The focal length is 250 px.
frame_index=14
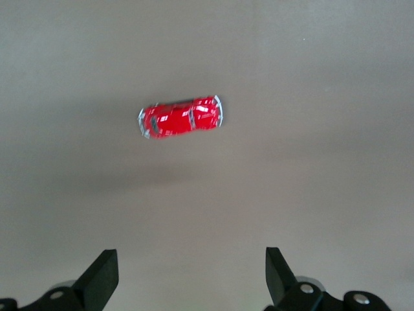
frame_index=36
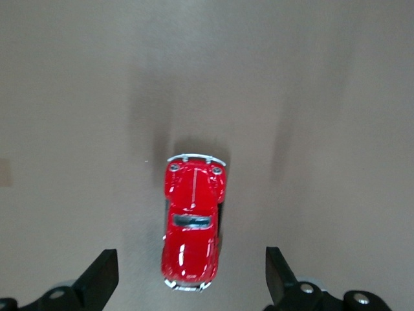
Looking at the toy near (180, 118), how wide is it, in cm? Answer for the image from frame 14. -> 4.5
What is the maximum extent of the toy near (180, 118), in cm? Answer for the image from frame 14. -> 12.3
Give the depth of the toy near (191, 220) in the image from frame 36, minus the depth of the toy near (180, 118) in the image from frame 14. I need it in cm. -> -16.6
